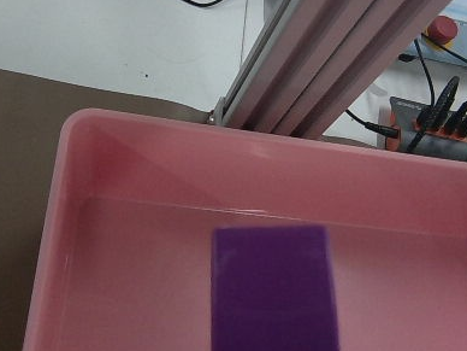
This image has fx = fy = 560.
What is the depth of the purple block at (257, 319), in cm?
13.5
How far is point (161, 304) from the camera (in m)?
0.336
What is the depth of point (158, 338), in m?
0.327
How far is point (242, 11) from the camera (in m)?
0.596
